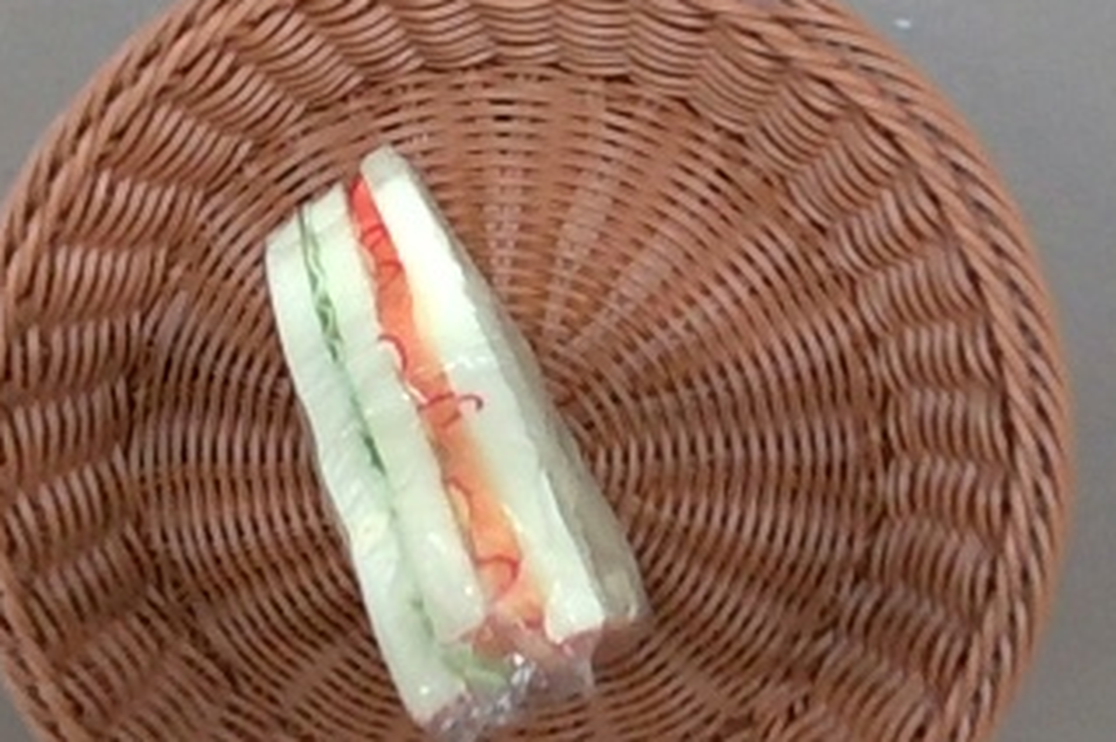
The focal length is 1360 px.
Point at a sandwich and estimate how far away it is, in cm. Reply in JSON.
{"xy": [435, 474], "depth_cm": 30.3}
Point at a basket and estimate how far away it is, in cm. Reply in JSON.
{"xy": [844, 250], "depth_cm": 37.7}
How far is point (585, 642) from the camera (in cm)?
28.7
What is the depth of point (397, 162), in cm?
35.5
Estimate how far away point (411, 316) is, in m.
0.326
